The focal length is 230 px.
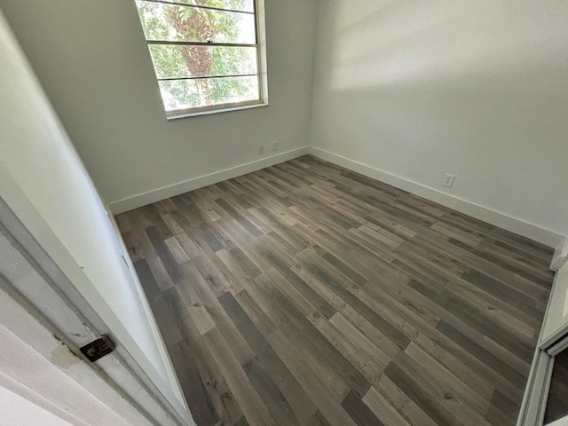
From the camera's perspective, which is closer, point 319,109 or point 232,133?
point 232,133

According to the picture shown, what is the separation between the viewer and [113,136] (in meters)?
1.96

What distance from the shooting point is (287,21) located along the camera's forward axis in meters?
2.48

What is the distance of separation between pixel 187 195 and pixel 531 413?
2800 mm

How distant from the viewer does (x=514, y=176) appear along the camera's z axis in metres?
1.83

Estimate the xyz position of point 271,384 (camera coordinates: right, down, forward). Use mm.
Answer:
(-59, 787, 1034)

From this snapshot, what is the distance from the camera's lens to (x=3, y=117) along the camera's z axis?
1.18 ft

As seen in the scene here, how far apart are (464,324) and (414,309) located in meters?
0.26

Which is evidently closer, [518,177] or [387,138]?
[518,177]

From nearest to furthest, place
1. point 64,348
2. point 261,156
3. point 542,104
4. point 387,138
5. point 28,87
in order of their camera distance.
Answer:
1. point 64,348
2. point 28,87
3. point 542,104
4. point 387,138
5. point 261,156

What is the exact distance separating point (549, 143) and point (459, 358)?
5.53 feet

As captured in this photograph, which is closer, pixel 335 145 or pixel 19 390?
pixel 19 390

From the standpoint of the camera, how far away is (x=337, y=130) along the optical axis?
9.93 feet

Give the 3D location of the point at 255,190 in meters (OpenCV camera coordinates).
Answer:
(-0.33, -0.26, 2.60)

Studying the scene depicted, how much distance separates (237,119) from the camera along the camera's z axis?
8.49ft

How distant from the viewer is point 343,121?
2.91 m

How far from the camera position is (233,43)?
7.65 ft

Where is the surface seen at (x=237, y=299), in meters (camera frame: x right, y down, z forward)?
(-0.29, 0.54, 1.41)

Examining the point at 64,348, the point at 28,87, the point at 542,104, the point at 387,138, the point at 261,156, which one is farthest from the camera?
the point at 261,156

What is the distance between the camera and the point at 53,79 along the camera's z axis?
1610 millimetres

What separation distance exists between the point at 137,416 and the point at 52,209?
0.41 m

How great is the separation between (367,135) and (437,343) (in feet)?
7.38

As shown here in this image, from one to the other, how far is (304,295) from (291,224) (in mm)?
765
